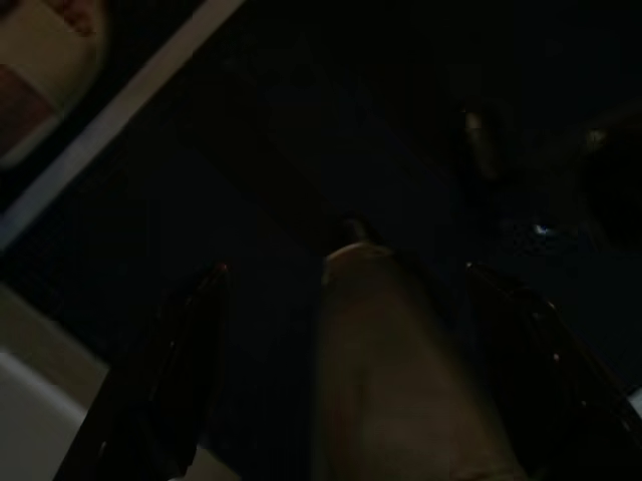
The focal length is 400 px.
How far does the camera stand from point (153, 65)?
540 millimetres

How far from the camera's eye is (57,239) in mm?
580

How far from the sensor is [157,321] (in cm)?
7.8

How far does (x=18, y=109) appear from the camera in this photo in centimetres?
47.2

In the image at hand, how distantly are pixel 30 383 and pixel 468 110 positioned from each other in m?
0.673

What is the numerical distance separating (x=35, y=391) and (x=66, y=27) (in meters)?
0.438

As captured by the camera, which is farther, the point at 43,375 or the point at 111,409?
the point at 43,375

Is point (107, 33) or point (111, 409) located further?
point (107, 33)

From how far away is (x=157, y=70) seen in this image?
542 mm

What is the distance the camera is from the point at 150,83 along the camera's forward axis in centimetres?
54.5

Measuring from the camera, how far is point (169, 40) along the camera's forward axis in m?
0.535

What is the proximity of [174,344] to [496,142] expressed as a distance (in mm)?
583

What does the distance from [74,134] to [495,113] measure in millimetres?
586

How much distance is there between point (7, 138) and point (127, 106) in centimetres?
14.7

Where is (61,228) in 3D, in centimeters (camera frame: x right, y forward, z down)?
(-38.1, 57.7, -1.7)

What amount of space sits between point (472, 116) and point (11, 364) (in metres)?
0.683

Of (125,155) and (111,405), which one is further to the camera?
(125,155)

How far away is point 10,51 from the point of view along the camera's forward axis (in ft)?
1.437

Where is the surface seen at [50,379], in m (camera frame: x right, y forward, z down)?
(-0.350, 0.508, 0.178)

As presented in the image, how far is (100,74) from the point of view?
533 mm

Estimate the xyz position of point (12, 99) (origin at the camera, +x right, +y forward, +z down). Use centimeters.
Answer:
(-36.0, 46.0, -16.3)
